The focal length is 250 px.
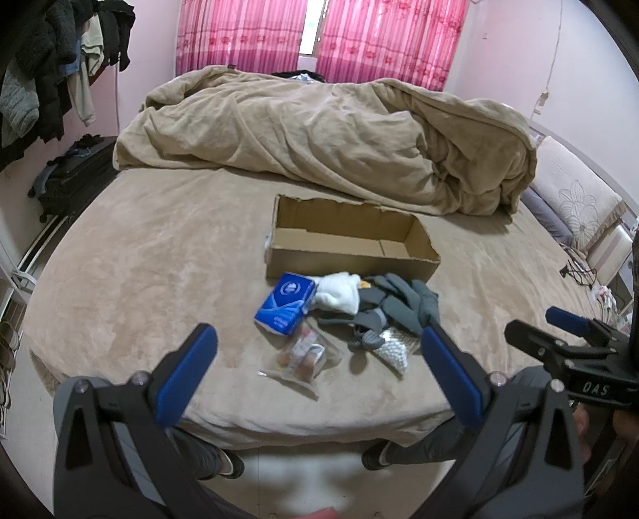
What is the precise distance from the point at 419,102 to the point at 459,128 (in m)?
0.135

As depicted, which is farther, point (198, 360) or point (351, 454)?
point (351, 454)

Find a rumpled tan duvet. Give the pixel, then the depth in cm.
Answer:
[328, 136], 49.6 cm

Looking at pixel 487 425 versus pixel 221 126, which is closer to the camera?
pixel 487 425

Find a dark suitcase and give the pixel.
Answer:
[68,184]

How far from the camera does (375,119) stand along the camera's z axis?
50.6 cm

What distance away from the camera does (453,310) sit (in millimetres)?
366

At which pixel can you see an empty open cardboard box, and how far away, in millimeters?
(352, 240), 434 millimeters

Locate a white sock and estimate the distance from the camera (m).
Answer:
(338, 294), 0.281 m

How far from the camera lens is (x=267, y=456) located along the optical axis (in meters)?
0.515

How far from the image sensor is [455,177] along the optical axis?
59.0cm

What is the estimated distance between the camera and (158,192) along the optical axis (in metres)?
0.441

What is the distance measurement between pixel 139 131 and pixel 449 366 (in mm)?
769

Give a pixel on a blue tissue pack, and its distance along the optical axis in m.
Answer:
(286,302), 0.275 m

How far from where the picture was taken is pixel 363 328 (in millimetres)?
284

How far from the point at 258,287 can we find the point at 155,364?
176mm

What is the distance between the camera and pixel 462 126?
1.422ft

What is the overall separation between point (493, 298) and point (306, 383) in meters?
0.413

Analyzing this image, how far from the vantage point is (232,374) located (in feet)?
0.807

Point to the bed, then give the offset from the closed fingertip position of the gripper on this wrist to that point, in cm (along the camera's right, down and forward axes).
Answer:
(140,260), offset (-27.7, -3.2, 18.1)

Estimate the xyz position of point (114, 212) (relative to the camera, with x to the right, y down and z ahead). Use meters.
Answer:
(-0.417, -0.094, 0.370)

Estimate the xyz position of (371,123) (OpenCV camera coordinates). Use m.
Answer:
(0.124, -0.311, 0.497)

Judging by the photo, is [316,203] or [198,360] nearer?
[198,360]
